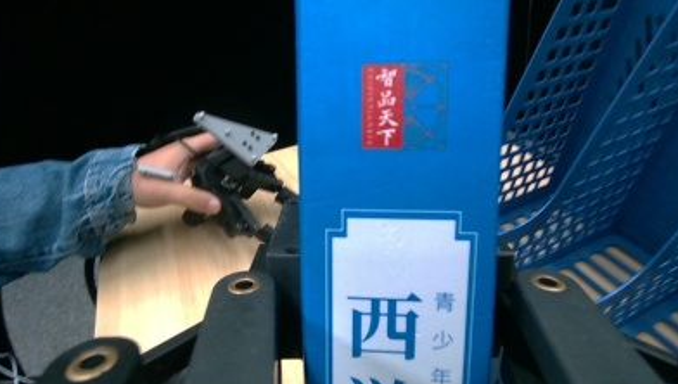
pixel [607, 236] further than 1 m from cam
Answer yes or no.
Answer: no
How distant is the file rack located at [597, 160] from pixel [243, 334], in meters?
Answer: I'd say 0.352 m.
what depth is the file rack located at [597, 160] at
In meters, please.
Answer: The file rack located at [597, 160] sits about 0.317 m away.
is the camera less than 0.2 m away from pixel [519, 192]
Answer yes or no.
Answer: no
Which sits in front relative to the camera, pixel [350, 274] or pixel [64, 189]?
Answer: Pixel [350, 274], it seems.
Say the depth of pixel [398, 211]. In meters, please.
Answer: Pixel [398, 211] sits about 0.066 m away.
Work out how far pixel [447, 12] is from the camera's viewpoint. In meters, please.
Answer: 0.060 m from the camera.
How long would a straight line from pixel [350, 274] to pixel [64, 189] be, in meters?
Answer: Roughly 0.433 m in a straight line.
